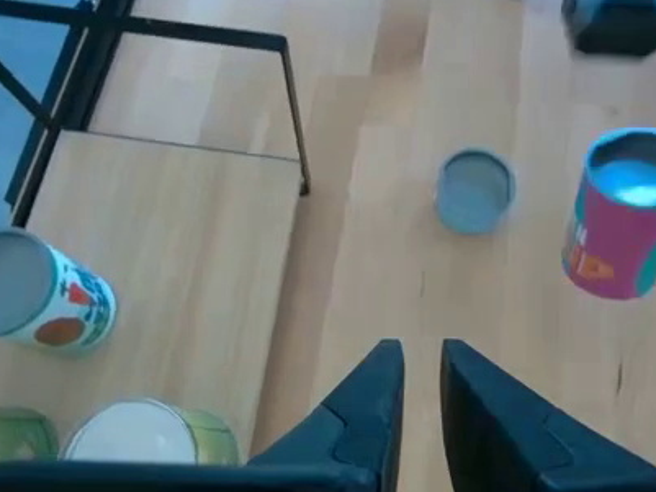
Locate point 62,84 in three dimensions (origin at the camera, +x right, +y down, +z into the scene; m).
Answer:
(-0.237, -0.145, 0.502)

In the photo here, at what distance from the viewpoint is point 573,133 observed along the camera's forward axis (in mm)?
479

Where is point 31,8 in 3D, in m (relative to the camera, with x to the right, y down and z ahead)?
(-0.166, -0.134, 0.317)

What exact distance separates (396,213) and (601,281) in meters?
0.18

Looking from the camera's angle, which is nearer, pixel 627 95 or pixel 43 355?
pixel 43 355

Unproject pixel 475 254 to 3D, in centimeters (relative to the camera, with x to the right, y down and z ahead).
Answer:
(12.5, 0.7, 44.1)

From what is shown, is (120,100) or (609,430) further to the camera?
(120,100)

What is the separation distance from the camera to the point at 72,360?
37.7cm

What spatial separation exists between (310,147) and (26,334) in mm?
269

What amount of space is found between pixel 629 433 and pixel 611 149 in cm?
23.0

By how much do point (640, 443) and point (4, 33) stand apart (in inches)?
71.33

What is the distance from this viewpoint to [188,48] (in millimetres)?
526

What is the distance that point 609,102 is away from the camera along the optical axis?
1.605 feet

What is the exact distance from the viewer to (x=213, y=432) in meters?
0.31

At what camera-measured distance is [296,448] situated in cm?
6.1

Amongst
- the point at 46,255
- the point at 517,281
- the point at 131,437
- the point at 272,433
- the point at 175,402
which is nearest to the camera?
the point at 131,437

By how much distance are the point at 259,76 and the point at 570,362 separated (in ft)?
1.23

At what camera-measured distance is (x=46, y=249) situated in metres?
0.32

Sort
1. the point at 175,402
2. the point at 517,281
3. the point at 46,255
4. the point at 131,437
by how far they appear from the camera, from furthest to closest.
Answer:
the point at 517,281, the point at 175,402, the point at 46,255, the point at 131,437

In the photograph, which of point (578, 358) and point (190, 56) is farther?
point (190, 56)

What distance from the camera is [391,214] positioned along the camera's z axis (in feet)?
1.50

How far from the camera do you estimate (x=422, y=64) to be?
511 millimetres

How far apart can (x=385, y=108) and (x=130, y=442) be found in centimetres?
35.6
